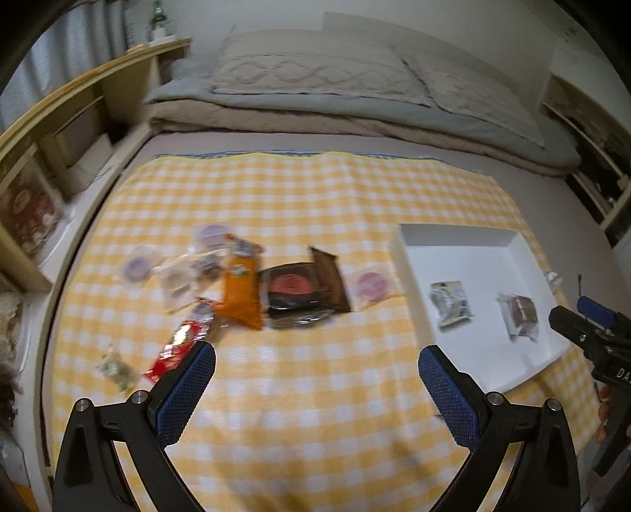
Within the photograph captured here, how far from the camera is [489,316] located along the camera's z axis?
35.9 cm

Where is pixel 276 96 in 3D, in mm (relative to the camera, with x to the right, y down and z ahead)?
(-125, -534, 633)

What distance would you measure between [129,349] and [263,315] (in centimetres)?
23.8

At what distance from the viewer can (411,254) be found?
1.419 ft

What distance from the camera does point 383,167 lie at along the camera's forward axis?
1.856ft

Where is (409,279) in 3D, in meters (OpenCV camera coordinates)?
(0.144, 0.016, 0.370)

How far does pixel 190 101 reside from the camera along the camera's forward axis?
1.939ft

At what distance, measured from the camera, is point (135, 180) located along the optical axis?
1.633 feet

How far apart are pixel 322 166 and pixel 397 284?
33.7 centimetres

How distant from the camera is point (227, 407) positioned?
11.27 inches

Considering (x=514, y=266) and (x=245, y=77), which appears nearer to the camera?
(x=514, y=266)

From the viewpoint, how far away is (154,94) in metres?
0.59

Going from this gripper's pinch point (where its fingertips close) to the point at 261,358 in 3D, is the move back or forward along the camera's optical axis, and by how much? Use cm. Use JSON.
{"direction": "forward", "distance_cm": 19.7}

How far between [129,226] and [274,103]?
54.1cm

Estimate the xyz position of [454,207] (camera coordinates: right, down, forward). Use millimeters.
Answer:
(322, -143, 505)

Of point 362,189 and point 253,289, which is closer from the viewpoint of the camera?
point 253,289

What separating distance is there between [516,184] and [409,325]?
2.316 ft

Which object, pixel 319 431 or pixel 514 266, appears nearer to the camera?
pixel 319 431

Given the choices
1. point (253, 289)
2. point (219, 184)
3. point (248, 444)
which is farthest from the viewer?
point (219, 184)

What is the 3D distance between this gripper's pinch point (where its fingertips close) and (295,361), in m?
0.22

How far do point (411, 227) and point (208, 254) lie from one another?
14.53 inches

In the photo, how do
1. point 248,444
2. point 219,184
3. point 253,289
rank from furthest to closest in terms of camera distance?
point 219,184 → point 253,289 → point 248,444

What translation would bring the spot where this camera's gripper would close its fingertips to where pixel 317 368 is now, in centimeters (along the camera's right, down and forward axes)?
(0.1, 10.3, 19.6)

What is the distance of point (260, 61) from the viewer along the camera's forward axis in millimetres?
614

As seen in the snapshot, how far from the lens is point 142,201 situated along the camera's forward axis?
45.9cm

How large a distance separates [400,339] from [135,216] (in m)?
0.58

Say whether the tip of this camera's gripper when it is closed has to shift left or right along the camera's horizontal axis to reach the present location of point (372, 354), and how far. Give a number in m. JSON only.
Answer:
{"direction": "right", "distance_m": 0.081}
